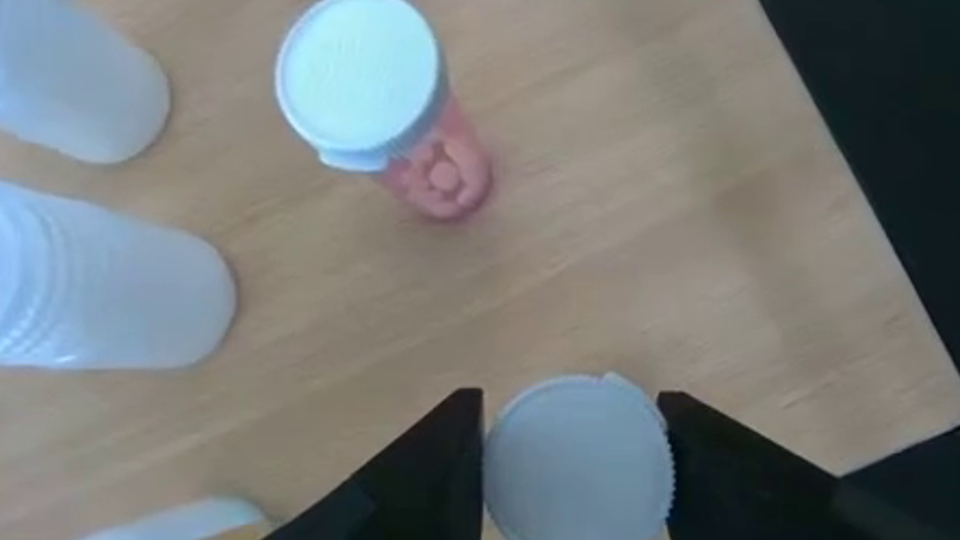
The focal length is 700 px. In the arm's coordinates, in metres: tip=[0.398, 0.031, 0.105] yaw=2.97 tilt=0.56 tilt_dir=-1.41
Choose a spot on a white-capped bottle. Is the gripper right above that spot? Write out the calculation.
White-capped bottle: pixel (573, 469)
Where the gripper would land: (573, 419)
Offset right in the picture ≈ 0.001 m
Offset up in the picture ≈ -0.007 m
Picture right, in the arm's axes = (cos(yaw), sin(yaw)) = (cos(2.97), sin(2.97)) = (-0.985, 0.171)
Picture up, in the arm's axes = (-sin(yaw), cos(yaw)) = (-0.171, -0.985)
Move = offset right * picture right + offset up * picture up = 0.001 * (-0.985, 0.171) + (-0.007) * (-0.171, -0.985) = (0.000, 0.007) m
Goal = tip + move = (0.398, 0.031) + (0.000, 0.007) = (0.398, 0.038) m
Distance to move = sqrt(0.000^2 + 0.007^2) = 0.007 m
Lined up (within 0.02 m)? 0.007 < 0.02, so yes
